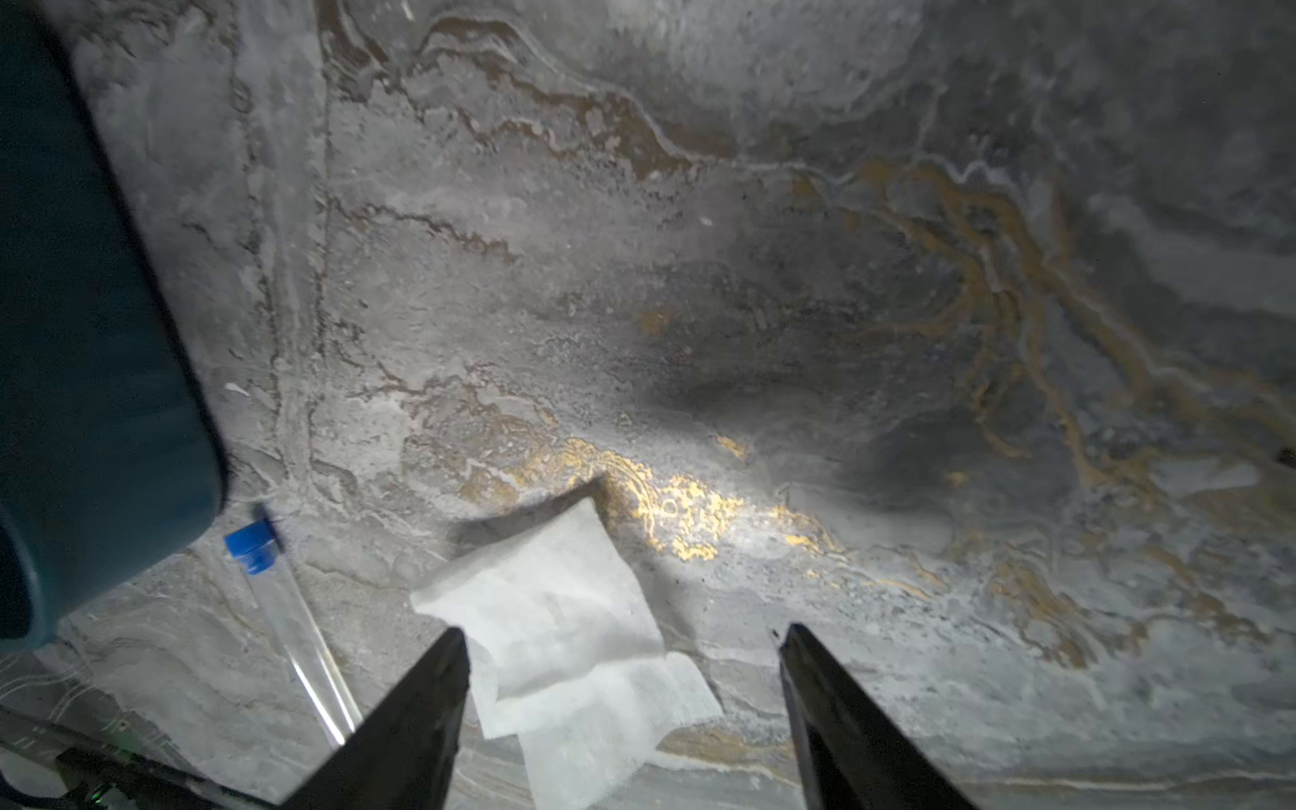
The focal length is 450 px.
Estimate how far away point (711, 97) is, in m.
0.11
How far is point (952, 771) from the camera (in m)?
0.13
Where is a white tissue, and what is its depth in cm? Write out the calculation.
Pixel: (554, 611)
Edges: (490, 543), (635, 772)
Span in pixels = √((635 − 490)² + (772 − 543)²) = 271 px
Physical span ≈ 9.4 cm
Distance from the camera = focal length × physical span ÷ span in pixels = 450 × 9.4 ÷ 271 = 15.6 cm
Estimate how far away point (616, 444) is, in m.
0.14
